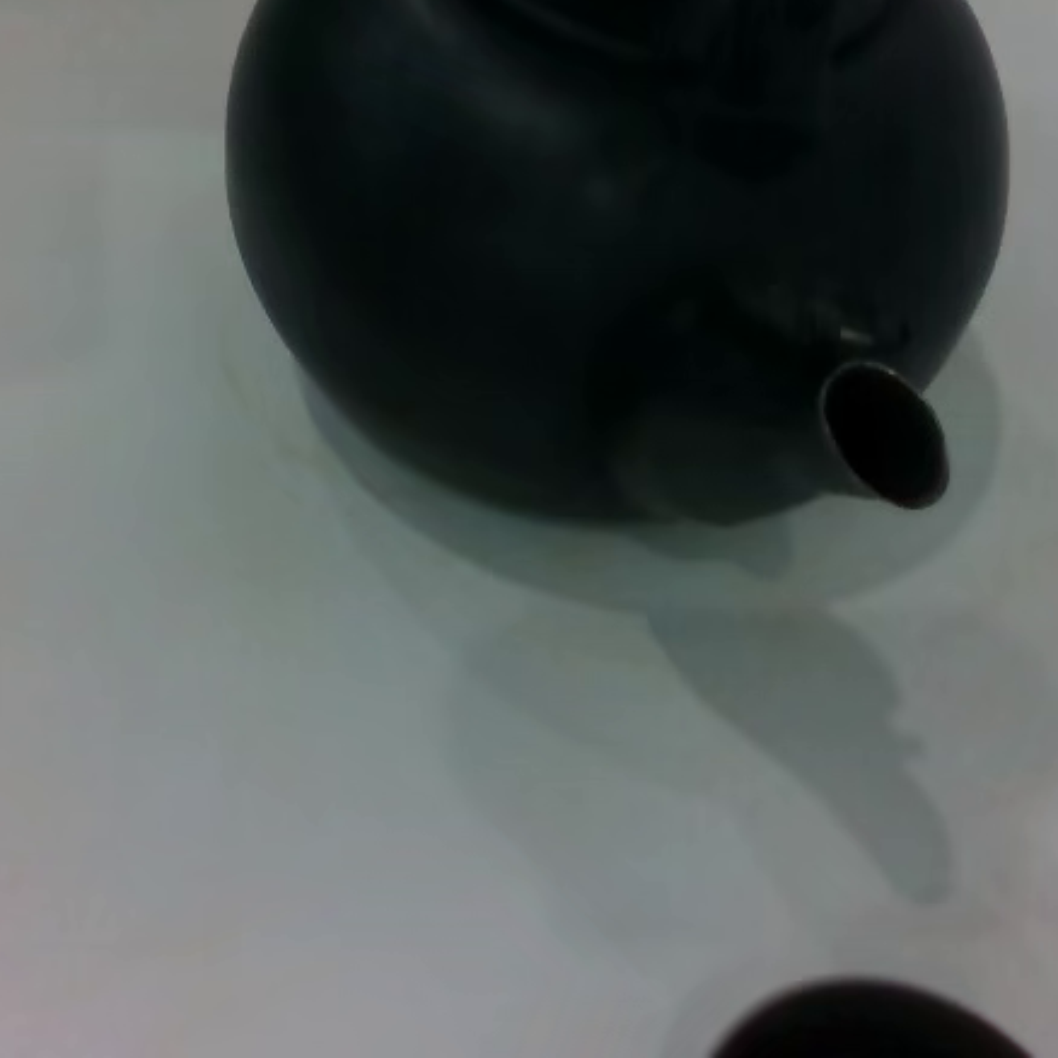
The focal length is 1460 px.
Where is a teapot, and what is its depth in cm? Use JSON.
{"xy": [619, 189], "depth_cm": 19.6}
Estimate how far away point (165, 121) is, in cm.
31.6
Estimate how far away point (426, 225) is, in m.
0.205
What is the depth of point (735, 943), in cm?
21.2
